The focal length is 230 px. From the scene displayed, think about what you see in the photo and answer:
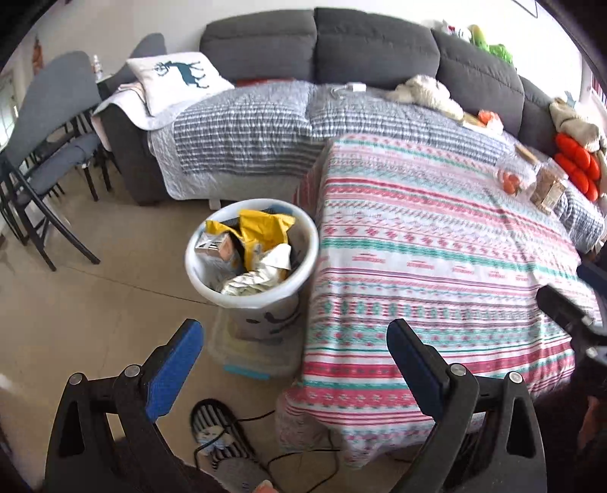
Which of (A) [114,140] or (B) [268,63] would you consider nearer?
(A) [114,140]

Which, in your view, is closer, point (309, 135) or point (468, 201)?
point (468, 201)

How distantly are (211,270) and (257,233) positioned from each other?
9.2 cm

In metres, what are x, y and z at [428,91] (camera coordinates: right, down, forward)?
(0.437, -0.547, 0.542)

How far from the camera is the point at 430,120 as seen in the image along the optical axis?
1.615ft

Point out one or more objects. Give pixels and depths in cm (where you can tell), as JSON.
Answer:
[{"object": "striped slipper", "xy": [213, 429], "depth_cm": 33.1}, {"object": "clear lidded box", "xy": [250, 357]}, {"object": "carton", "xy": [218, 248], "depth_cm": 29.4}, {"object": "crumpled cream paper", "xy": [258, 277], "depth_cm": 25.7}, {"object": "white trash bin", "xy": [307, 258], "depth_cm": 27.6}, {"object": "grey sofa", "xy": [342, 65], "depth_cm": 71.8}]

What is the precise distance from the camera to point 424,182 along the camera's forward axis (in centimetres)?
38.3

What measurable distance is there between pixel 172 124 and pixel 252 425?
812 millimetres

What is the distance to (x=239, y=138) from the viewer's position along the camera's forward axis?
0.559 meters

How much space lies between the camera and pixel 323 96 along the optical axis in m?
0.651

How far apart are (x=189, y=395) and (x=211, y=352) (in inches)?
6.85

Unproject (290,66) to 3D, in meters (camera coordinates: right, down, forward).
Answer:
(-0.030, -0.795, 0.746)

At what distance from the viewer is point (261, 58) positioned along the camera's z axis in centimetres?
71.4

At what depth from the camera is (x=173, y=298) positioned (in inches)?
22.80

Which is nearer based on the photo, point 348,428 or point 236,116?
point 348,428

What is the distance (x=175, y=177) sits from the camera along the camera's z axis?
66.9 centimetres

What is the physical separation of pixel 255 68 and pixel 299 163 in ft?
1.970

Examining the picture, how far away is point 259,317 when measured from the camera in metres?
0.302
